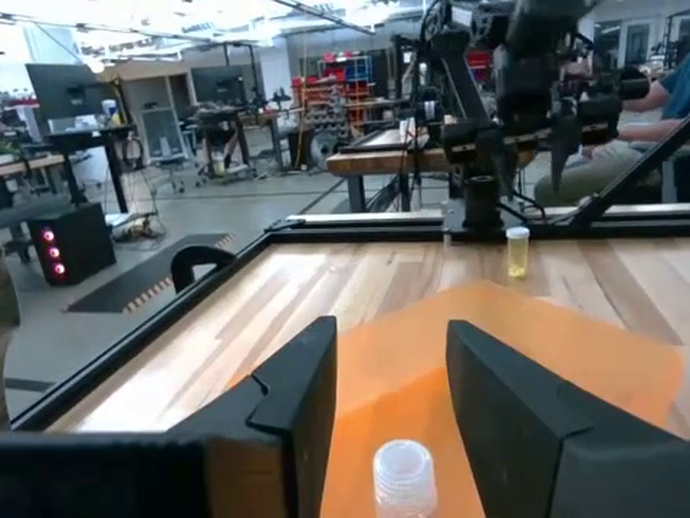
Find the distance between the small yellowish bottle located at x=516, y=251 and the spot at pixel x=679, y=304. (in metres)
Around 0.189 m

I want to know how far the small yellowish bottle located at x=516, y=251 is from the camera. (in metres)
Around 0.610 m

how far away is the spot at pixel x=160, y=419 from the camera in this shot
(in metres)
Around 0.413 m

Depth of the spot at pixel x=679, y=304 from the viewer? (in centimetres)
Around 49.3 cm

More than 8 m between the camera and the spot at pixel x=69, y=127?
No

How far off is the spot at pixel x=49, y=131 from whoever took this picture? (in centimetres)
Around 356.4 cm

